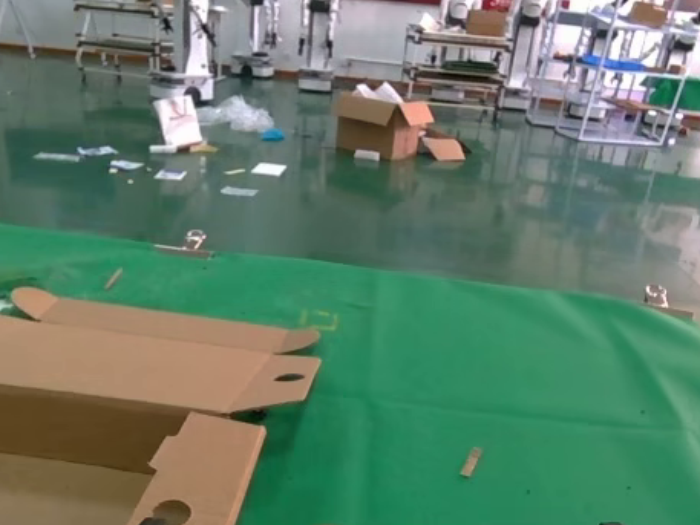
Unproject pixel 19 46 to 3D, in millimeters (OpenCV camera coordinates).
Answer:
(-3333, -2175, 6037)

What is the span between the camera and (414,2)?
18.552 ft

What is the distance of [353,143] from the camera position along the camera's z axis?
4.274 meters

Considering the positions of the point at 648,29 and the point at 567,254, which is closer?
the point at 567,254

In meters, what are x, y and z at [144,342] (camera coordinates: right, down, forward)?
(-0.188, 0.073, 0.548)

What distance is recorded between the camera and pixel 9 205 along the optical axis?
292.0cm

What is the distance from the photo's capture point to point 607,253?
3044 mm

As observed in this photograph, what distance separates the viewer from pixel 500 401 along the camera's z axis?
0.525 metres

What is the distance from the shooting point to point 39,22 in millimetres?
5809

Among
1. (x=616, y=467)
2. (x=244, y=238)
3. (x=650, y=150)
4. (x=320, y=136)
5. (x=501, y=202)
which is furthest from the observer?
(x=650, y=150)

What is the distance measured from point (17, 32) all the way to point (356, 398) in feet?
21.959

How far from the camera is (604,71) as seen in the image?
5153 mm

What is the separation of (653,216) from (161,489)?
384.7 cm

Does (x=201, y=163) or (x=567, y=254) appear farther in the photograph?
(x=201, y=163)

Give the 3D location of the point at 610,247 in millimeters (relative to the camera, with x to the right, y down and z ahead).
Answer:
(1360, -78, 3135)

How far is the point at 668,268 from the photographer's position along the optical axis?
9.674 ft

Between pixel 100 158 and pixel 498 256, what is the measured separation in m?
2.467

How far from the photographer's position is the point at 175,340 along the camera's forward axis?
563mm

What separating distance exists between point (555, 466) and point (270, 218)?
2709mm

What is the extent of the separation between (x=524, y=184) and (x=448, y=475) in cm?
374.7

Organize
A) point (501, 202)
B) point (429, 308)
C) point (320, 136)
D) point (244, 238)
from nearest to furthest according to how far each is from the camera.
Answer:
point (429, 308)
point (244, 238)
point (501, 202)
point (320, 136)

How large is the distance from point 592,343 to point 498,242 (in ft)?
8.135
